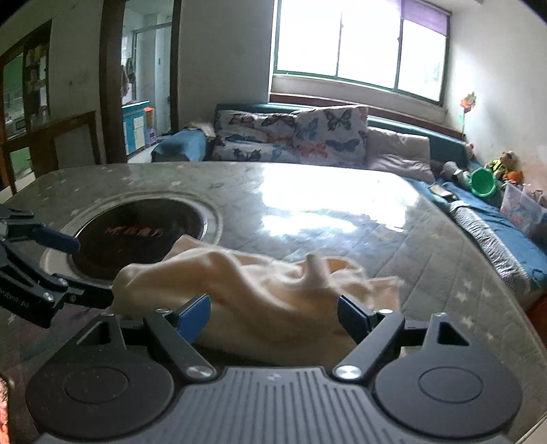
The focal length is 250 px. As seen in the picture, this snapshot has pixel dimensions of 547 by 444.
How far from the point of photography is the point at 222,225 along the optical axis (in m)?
0.389

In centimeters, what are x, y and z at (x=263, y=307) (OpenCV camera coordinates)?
(-0.9, 5.4, 19.2)

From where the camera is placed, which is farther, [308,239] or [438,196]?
[438,196]

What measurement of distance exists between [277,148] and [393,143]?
91.4 cm

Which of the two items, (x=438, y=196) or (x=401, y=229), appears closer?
(x=401, y=229)

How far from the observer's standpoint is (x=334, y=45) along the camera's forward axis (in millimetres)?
2043

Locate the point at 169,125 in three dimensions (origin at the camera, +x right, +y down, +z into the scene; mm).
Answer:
(-1912, -2029, 3977)

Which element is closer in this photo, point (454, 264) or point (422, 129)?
point (454, 264)

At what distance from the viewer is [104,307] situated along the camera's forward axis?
22.4 centimetres

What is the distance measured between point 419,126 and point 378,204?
217.9cm

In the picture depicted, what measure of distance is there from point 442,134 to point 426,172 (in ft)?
2.615

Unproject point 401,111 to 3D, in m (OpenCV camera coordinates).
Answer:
(1.371, -1.371, 2.257)

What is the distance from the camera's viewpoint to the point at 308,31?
197.5 centimetres

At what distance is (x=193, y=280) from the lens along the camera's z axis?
0.230 metres

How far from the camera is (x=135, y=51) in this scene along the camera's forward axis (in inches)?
104.57

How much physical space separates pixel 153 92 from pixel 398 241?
441.9 cm

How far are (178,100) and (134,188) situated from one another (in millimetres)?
1767

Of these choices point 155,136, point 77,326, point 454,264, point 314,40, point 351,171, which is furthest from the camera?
point 155,136

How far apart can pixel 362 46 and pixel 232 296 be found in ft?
9.599

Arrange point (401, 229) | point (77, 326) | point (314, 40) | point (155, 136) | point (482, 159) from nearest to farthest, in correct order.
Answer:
1. point (77, 326)
2. point (401, 229)
3. point (482, 159)
4. point (314, 40)
5. point (155, 136)

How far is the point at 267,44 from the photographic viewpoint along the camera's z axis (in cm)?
157.2

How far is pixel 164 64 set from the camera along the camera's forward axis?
3267 millimetres

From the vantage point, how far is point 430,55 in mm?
1911
